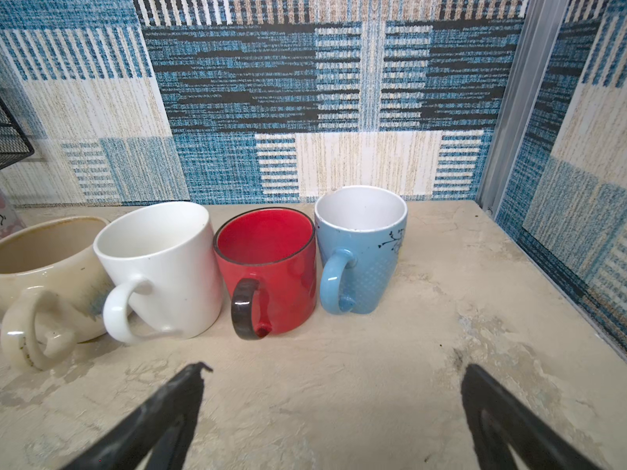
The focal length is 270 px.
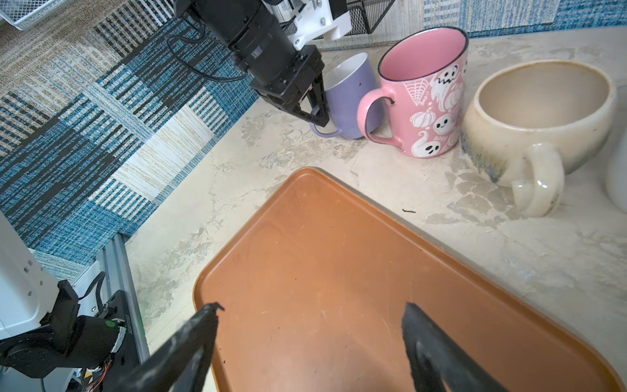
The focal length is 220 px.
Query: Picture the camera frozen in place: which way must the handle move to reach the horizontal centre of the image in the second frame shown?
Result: left
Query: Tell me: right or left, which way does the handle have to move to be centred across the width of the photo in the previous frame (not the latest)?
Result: right
